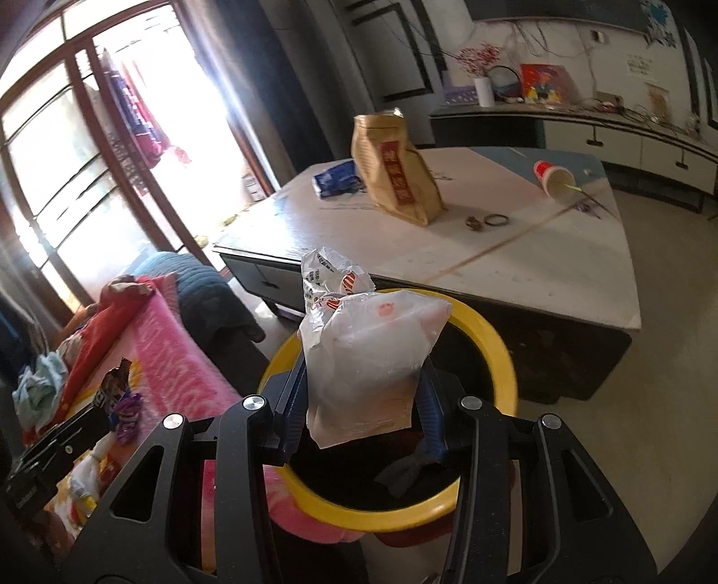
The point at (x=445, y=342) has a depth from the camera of 31.6 cm.
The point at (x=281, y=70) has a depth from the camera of 141.2 cm.
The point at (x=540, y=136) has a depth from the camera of 113.4 cm.
